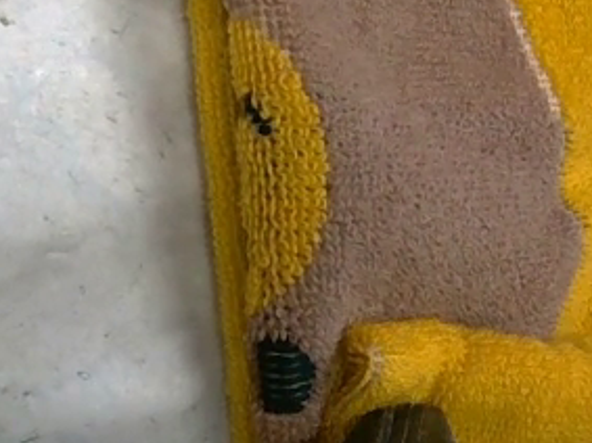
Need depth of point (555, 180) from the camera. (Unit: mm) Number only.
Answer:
169
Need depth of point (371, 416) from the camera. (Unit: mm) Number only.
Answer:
133
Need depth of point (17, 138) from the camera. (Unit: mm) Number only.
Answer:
130
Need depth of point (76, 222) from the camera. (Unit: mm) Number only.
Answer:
133
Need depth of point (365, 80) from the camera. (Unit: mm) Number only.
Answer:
147
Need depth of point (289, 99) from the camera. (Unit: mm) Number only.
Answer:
138
